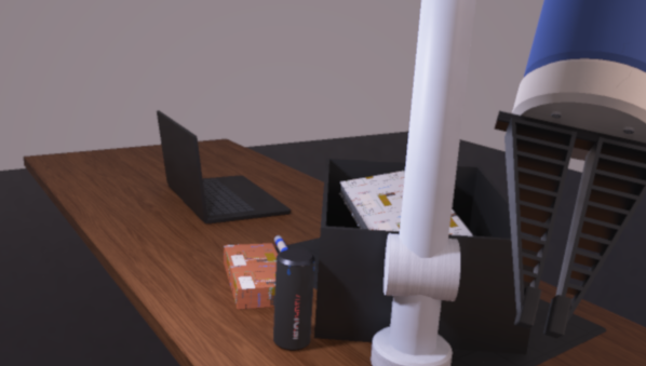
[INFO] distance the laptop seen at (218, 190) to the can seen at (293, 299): 72.3 cm.
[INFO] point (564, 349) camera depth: 92.5 cm.
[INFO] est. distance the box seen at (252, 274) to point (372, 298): 22.4 cm.
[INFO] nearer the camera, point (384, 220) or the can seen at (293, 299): The can seen at (293, 299).
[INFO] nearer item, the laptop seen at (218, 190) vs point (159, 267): Point (159, 267).
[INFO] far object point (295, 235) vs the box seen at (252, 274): Point (295, 235).
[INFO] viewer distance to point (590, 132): 33.1 cm.
